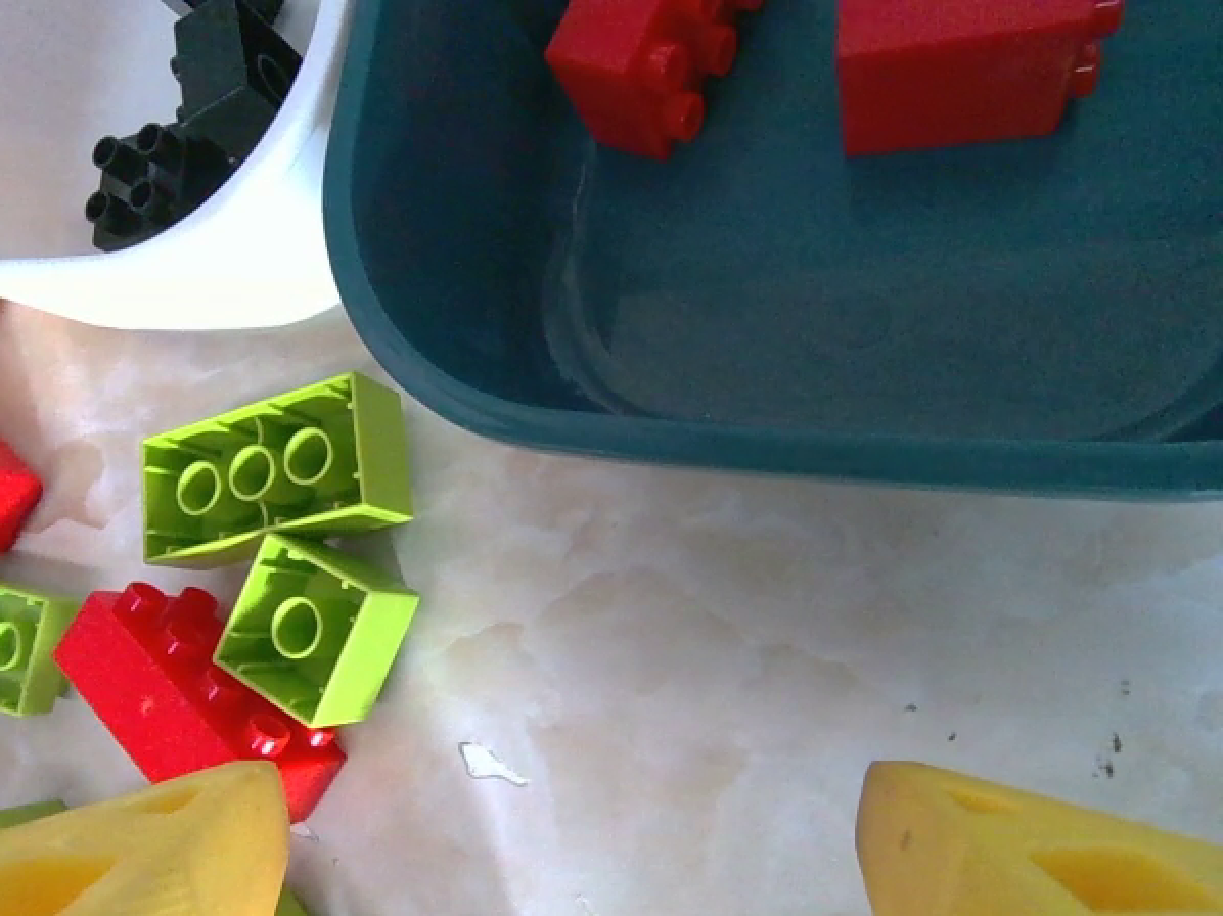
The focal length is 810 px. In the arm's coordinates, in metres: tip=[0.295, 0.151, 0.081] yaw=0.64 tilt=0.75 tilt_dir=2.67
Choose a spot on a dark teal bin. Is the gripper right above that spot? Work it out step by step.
Dark teal bin: pixel (992, 317)
Spot straight below the gripper: (710, 749)
Gap right in the picture ≈ 0.057 m
Gap up in the picture ≈ 0.078 m
Picture right, in the arm's axes = (cos(yaw), sin(yaw)) = (cos(0.64), sin(0.64)) = (0.802, 0.597)
Picture up, in the arm's axes = (-sin(yaw), cos(yaw)) = (-0.597, 0.802)
Move = gap right × picture right + gap up × picture up = 0.057 × (0.802, 0.597) + 0.078 × (-0.597, 0.802) = (-0.001, 0.097) m
Target = tip + move = (0.295, 0.151) + (-0.001, 0.097) = (0.294, 0.248) m
Distance to move = √((-0.001)² + 0.097²) = 0.097 m
Lined up (within 0.02 m)? 0.097 ≥ 0.02, so no
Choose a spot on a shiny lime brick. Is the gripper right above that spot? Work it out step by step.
Shiny lime brick: pixel (307, 461)
Spot straight below the gripper: (710, 749)
Gap right in the picture ≈ -0.086 m
Gap up in the picture ≈ 0.062 m
Picture right, in the arm's axes = (cos(yaw), sin(yaw)) = (cos(0.64), sin(0.64)) = (0.802, 0.597)
Picture up, in the arm's axes = (-sin(yaw), cos(yaw)) = (-0.597, 0.802)
Move = gap right × picture right + gap up × picture up = -0.086 × (0.802, 0.597) + 0.062 × (-0.597, 0.802) = (-0.106, -0.002) m
Target = tip + move = (0.295, 0.151) + (-0.106, -0.002) = (0.189, 0.149) m
Distance to move = √((-0.106)² + (-0.002)²) = 0.106 m
Lined up (within 0.02 m)? 0.106 ≥ 0.02, so no
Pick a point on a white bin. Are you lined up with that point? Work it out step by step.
White bin: pixel (21, 80)
Spot straight below the gripper: (710, 749)
Gap right in the picture ≈ -0.190 m
Gap up in the picture ≈ 0.185 m
Picture right, in the arm's axes = (cos(yaw), sin(yaw)) = (cos(0.64), sin(0.64)) = (0.802, 0.597)
Picture up, in the arm's axes = (-sin(yaw), cos(yaw)) = (-0.597, 0.802)
Move = gap right × picture right + gap up × picture up = -0.190 × (0.802, 0.597) + 0.185 × (-0.597, 0.802) = (-0.263, 0.035) m
Target = tip + move = (0.295, 0.151) + (-0.263, 0.035) = (0.032, 0.186) m
Distance to move = √((-0.263)² + 0.035²) = 0.265 m
Lined up (within 0.02 m)? 0.265 ≥ 0.02, so no
